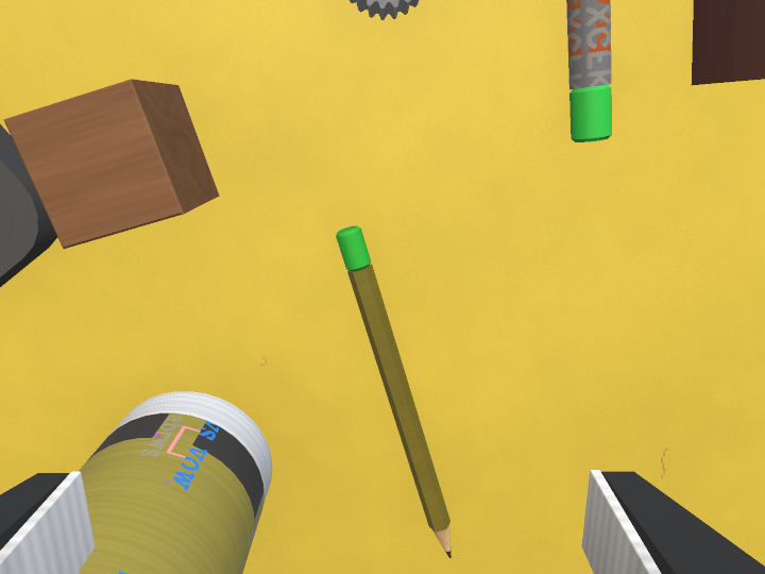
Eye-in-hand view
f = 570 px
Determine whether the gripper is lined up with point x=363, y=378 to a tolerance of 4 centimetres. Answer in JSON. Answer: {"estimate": true}
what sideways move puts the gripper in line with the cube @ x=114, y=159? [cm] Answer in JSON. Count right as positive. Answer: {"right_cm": -5.9}
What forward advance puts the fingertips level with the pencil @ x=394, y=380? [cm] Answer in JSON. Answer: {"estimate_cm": 8.7}
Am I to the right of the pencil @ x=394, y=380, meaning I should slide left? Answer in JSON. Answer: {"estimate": false}
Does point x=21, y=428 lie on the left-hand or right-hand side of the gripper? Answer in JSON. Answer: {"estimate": "left"}
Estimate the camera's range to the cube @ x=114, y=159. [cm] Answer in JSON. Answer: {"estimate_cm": 14.1}
